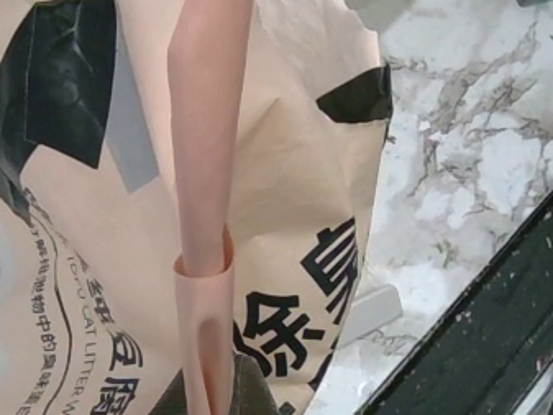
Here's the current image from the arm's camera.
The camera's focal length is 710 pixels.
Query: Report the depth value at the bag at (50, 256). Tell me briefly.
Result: The estimated depth of the bag at (50, 256) from the camera is 173 millimetres.
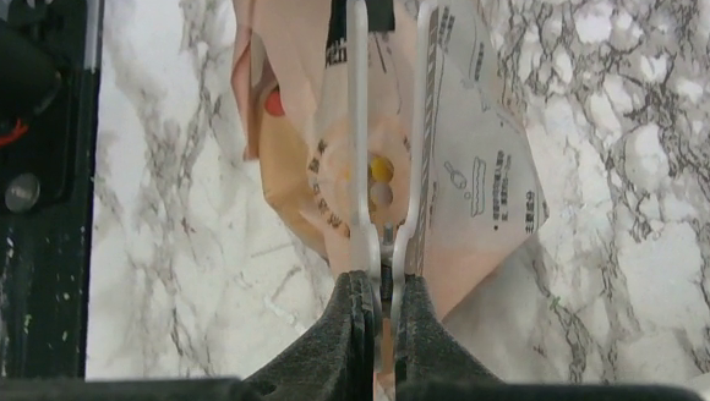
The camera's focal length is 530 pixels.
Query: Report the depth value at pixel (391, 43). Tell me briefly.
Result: The estimated depth of pixel (391, 43) from the camera is 191 millimetres.
